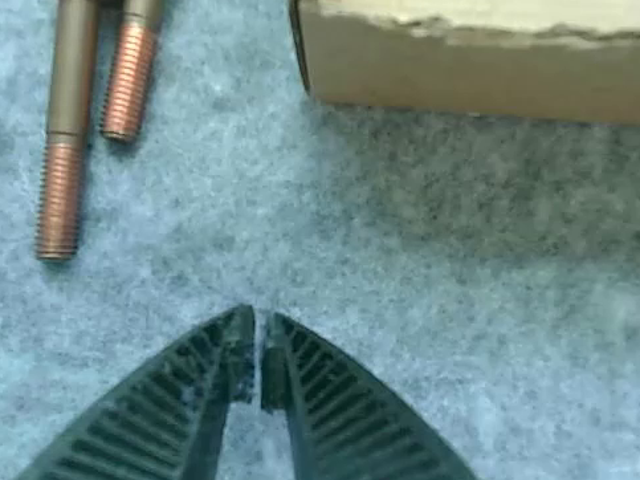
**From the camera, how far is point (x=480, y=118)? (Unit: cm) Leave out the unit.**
14.3

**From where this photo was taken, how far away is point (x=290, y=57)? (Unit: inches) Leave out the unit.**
5.8

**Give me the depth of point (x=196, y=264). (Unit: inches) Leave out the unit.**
5.6

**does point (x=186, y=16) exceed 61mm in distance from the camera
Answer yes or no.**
Yes

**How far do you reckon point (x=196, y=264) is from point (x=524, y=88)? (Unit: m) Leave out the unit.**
0.082

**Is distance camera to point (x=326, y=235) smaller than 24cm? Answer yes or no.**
Yes

